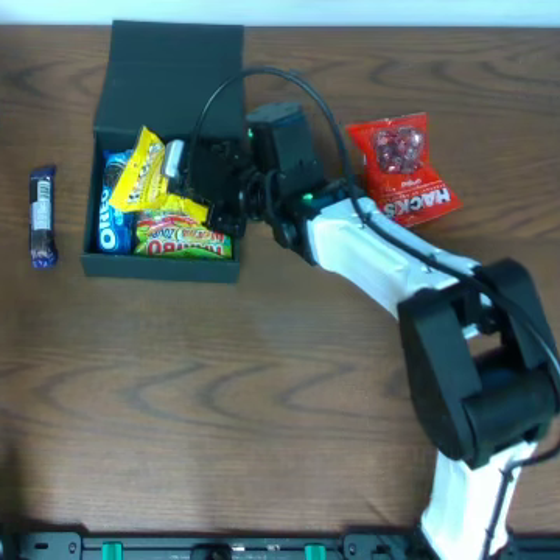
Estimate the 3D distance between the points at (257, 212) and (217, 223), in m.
0.051
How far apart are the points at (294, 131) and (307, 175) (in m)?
0.048
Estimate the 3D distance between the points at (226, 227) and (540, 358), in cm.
40.2
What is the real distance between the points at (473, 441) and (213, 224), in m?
0.400
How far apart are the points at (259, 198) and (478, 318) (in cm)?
30.1
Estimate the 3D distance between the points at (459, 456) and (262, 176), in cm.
37.7
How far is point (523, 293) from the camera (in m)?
0.494
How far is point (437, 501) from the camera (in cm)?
63.7
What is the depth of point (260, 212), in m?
0.790
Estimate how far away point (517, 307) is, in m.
0.493
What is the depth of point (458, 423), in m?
0.487
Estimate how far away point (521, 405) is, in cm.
49.4
